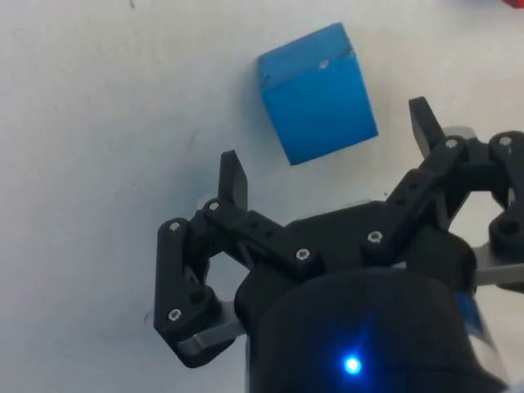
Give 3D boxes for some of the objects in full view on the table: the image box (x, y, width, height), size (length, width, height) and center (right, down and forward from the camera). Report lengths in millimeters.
- blue cube: [258, 23, 119, 142], [49, 46, 55], [29, -58, 272] mm

